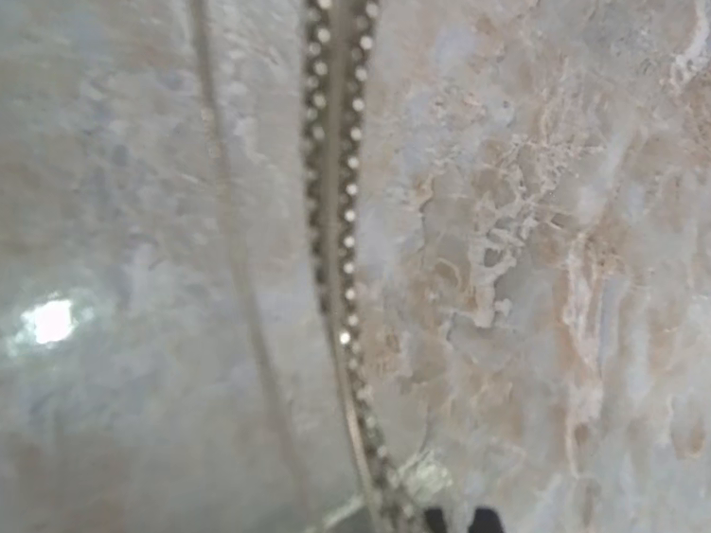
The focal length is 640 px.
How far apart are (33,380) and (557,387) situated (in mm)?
84

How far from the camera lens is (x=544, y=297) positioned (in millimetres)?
123

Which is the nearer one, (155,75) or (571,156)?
(155,75)

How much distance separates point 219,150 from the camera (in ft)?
0.337

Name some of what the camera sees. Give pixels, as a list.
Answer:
- silver necklace (342, 40)

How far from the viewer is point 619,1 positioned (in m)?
0.151

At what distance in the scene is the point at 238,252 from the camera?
102 mm

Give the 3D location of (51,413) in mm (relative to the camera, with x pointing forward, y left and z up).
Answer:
(90, 37, -16)

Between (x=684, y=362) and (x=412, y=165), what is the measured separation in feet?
0.244

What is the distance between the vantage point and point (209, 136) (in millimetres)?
104

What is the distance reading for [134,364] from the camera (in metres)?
0.094

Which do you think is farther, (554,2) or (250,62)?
(554,2)

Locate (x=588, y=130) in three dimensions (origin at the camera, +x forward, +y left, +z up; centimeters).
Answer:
(13.7, -5.4, 2.9)

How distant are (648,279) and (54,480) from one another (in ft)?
0.370

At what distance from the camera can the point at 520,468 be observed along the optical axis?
0.113 meters

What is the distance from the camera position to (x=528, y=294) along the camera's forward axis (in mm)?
122

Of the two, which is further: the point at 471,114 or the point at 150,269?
the point at 471,114

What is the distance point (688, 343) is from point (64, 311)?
0.396 ft
